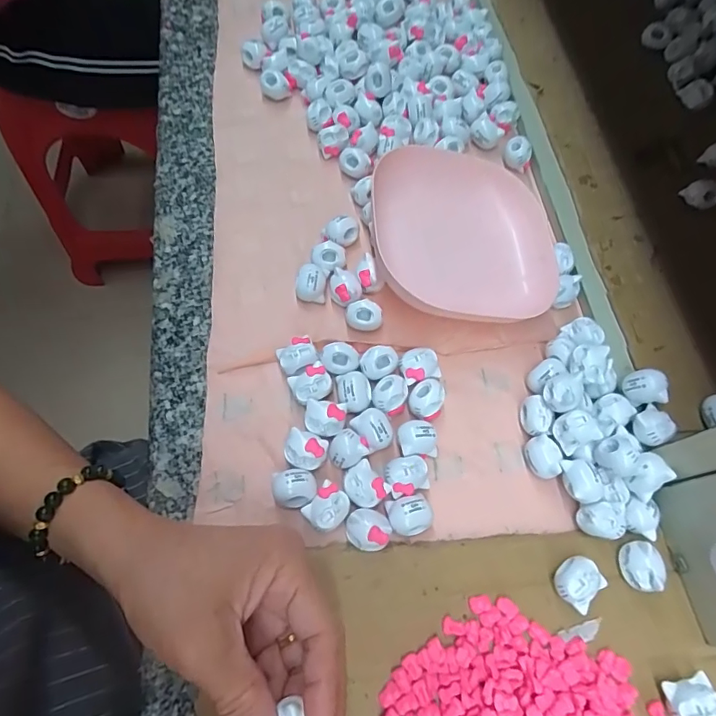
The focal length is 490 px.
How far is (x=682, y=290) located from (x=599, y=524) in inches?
7.51

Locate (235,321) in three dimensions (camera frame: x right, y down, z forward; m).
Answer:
(-0.086, -0.025, 0.345)

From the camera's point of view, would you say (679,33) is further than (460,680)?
Yes

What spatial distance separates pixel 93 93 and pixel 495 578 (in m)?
0.842

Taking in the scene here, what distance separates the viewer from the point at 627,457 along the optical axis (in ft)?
0.909

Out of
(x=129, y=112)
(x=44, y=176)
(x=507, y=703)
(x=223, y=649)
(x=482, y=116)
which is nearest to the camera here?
(x=223, y=649)

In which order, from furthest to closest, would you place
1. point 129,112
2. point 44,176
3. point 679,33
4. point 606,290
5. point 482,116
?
point 44,176, point 129,112, point 679,33, point 482,116, point 606,290

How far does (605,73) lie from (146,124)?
698 millimetres

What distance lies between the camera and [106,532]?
237 mm

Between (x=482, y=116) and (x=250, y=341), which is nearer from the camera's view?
(x=250, y=341)

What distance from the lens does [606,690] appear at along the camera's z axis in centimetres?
25.6

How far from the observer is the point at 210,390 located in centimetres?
32.4

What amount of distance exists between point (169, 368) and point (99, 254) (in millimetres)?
966

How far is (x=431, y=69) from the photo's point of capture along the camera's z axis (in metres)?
0.432

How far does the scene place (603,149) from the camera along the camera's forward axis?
16.20 inches

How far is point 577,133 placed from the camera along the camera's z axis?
418 millimetres

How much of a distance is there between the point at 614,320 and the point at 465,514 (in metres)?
0.174

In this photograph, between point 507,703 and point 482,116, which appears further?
point 482,116

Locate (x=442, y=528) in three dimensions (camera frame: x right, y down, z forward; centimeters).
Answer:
(5.0, 10.2, 29.8)

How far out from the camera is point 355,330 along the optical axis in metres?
0.345

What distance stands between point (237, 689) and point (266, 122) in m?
0.411

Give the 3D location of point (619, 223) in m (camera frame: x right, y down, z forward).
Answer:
(0.201, -0.103, 0.381)

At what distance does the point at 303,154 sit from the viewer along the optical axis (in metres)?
0.413
